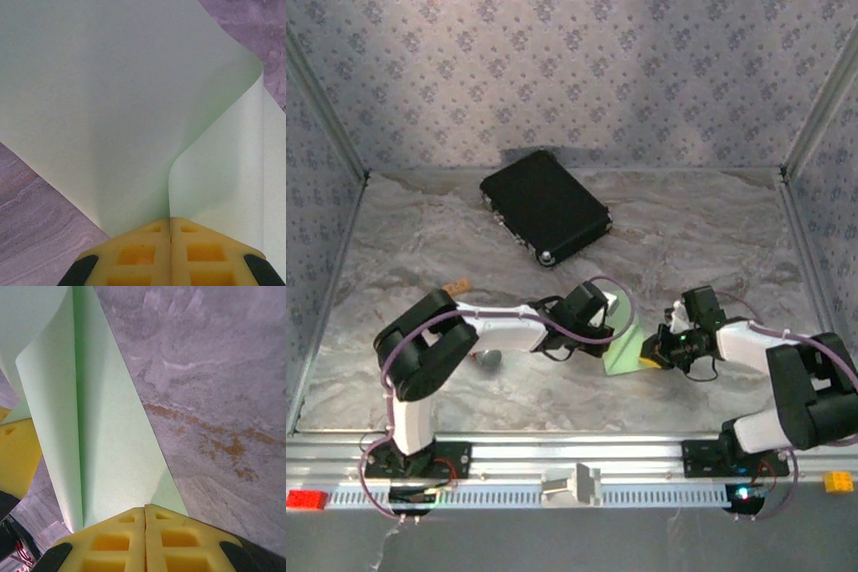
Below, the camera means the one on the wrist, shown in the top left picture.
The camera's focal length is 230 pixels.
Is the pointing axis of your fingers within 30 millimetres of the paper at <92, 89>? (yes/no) No.
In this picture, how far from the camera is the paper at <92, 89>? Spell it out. Eighty-eight millimetres.
